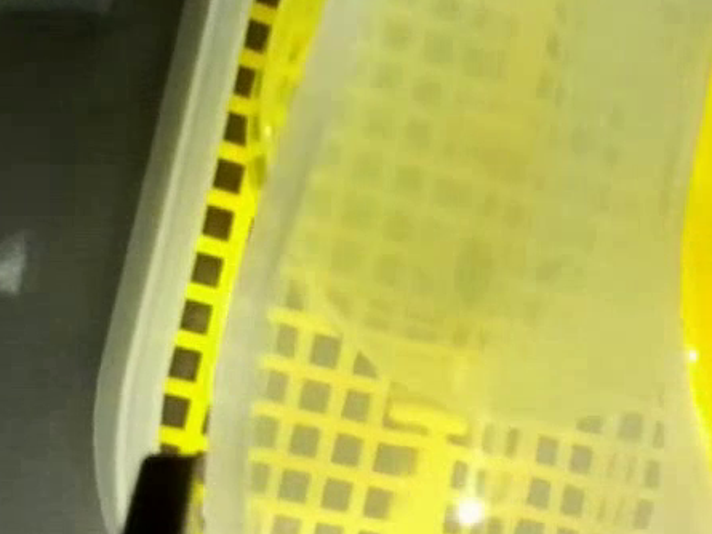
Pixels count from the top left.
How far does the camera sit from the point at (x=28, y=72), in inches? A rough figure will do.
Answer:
It's 11 in away.
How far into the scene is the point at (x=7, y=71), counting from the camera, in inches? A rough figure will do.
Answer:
About 11 in from the camera.
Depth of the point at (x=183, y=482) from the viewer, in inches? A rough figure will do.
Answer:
About 6 in.
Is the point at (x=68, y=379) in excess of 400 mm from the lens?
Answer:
no
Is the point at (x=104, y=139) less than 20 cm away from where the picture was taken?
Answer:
no
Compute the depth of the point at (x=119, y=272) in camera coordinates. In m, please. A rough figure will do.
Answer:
I'd say 0.28 m.
